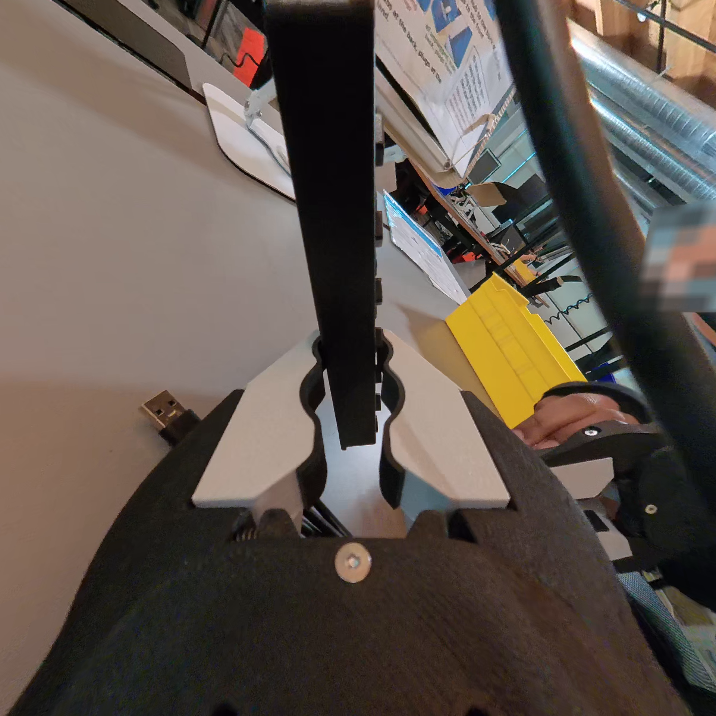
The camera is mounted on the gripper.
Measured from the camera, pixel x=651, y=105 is 374.7 centimeters away.
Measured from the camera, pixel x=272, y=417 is 8.4 centimeters away.
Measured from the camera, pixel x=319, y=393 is 10.4 centimeters away.
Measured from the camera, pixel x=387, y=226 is 58.6 centimeters away.
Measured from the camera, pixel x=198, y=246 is 20.6 centimeters away.
